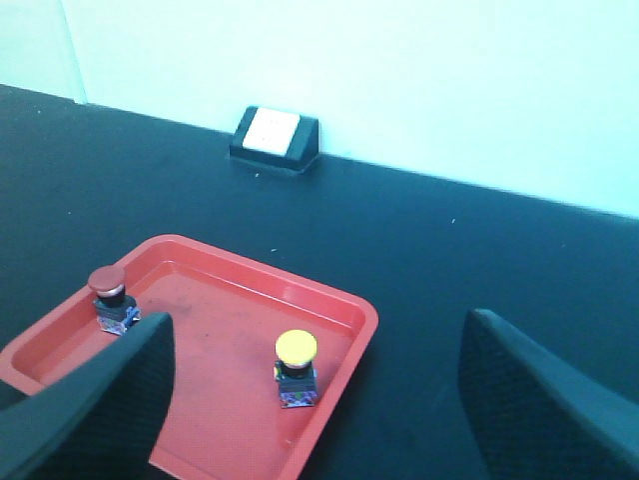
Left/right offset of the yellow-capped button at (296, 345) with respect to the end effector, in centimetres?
left by 1.7 centimetres
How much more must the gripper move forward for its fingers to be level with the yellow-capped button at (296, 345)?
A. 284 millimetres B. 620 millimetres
A. 284 millimetres
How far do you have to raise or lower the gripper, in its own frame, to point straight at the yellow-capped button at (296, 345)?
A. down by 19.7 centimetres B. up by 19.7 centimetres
A. down by 19.7 centimetres
